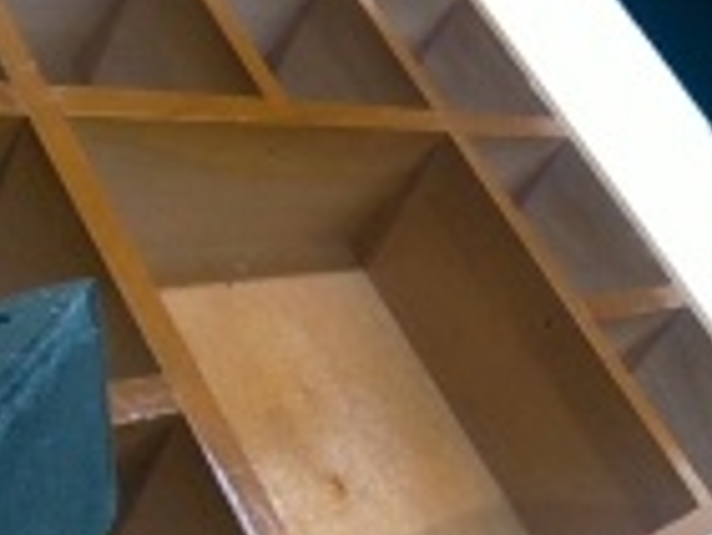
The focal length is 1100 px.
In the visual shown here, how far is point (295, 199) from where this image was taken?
28.5 centimetres

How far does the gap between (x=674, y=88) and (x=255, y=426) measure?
0.43 m

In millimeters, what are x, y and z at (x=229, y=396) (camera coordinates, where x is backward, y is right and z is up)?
(-260, -30, -31)

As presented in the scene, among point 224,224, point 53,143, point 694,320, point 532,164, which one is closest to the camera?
point 53,143

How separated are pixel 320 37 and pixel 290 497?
5.61 inches

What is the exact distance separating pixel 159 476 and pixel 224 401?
0.07 metres

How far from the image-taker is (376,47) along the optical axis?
0.31 m

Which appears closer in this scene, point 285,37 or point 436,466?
point 436,466

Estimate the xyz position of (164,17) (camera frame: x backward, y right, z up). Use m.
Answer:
(-0.276, -0.047, 0.061)

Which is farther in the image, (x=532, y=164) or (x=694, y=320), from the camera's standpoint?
(x=532, y=164)

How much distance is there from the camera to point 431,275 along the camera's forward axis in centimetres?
30.6

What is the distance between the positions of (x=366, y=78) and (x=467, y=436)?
4.16 inches

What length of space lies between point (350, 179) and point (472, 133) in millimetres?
40

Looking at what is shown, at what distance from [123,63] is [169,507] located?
0.14m

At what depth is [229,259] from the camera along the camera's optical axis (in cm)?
28.8

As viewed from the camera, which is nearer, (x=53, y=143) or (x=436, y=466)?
(x=53, y=143)

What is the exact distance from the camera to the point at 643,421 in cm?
26.6

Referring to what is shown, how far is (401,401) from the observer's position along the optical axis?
29.5cm

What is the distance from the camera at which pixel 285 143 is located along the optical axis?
25.8 cm

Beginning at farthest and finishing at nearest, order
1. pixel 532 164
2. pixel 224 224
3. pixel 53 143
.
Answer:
pixel 532 164
pixel 224 224
pixel 53 143

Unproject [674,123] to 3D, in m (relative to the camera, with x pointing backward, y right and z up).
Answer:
(-0.574, 0.168, 0.075)

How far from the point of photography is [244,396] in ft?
0.86

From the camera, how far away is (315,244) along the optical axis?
31.2 cm
